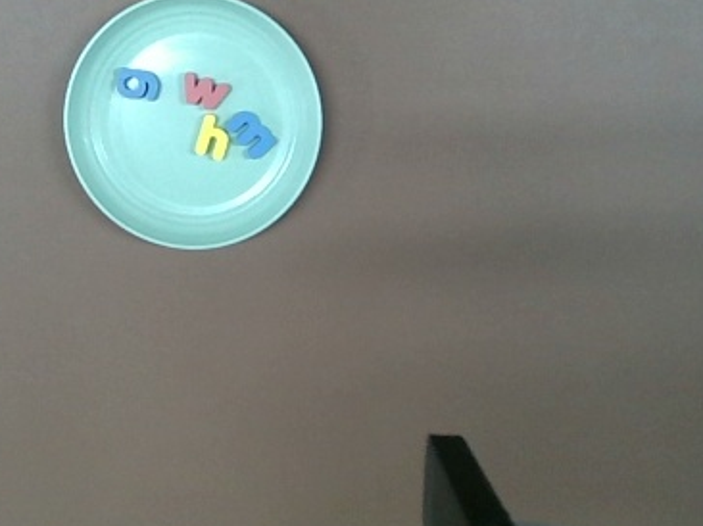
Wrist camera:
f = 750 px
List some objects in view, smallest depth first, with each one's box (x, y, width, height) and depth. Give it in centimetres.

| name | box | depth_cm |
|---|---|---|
| blue plastic letter | [115, 67, 46, 35] | 58.6 |
| red letter w | [184, 73, 48, 36] | 59.0 |
| blue plastic letter | [227, 111, 50, 48] | 59.2 |

